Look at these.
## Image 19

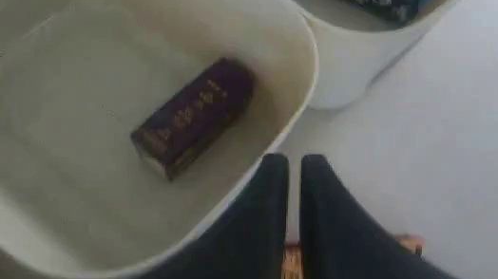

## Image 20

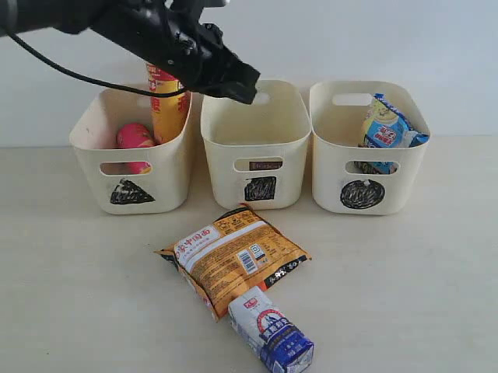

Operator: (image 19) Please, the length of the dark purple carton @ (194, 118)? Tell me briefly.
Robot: Around 9.3 centimetres, longest side.
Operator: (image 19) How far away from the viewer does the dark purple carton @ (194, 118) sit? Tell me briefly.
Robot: 32.4 centimetres or so.
